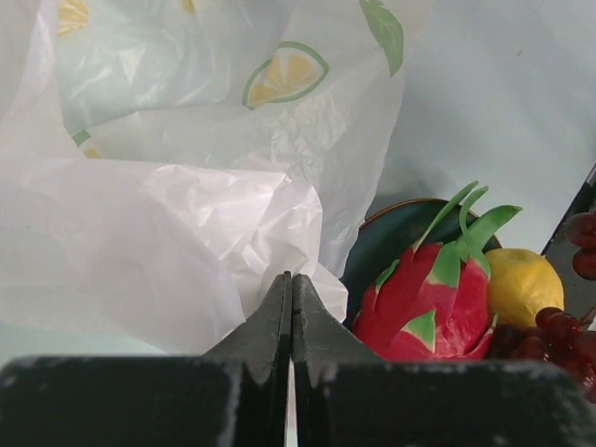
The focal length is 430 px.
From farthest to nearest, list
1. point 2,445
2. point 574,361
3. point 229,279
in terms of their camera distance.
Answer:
1. point 574,361
2. point 229,279
3. point 2,445

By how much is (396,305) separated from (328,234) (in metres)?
0.07

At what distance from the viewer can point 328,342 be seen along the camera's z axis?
86mm

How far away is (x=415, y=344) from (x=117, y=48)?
0.900 ft

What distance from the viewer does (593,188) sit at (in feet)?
1.52

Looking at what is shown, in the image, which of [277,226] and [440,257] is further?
[440,257]

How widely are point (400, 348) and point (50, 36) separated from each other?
11.69 inches

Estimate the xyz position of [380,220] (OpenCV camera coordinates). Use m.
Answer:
(0.064, -0.003, 0.329)

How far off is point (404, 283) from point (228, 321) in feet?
0.57

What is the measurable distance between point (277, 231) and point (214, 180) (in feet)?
0.10

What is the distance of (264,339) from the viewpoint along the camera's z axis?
8.8 centimetres

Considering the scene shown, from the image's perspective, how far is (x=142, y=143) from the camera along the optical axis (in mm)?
281

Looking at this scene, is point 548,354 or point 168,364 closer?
point 168,364

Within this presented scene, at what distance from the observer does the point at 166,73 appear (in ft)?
0.93

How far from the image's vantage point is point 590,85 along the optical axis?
45.1 cm

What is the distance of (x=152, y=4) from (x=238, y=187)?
18.9cm

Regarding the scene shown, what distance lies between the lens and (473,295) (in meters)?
0.29

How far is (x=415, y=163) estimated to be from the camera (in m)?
0.37

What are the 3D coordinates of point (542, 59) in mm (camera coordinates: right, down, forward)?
(244, -164, 419)

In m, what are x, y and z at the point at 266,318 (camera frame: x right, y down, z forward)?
(-0.008, 0.023, 0.101)

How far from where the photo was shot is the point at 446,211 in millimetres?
337

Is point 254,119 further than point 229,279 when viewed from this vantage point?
Yes

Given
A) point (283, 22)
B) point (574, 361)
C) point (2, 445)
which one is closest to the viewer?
point (2, 445)
